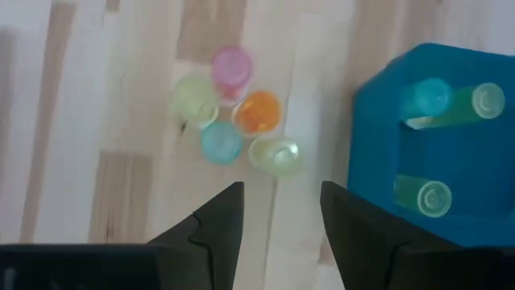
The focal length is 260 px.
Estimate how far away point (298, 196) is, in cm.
21.0
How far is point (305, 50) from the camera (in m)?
0.208
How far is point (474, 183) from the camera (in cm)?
23.3
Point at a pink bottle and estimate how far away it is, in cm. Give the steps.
Pixel: (231, 72)
Opposite edges: (214, 81), (252, 69)
Apparent span = √((252 − 214)² + (81 − 69)²) = 40 px
True span ≈ 2.2 cm
Distance from the camera = focal length × true span ÷ apparent span = 260 × 2.2 ÷ 40 = 14.3 cm
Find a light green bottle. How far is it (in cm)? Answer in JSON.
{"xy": [478, 101], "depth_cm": 16.1}
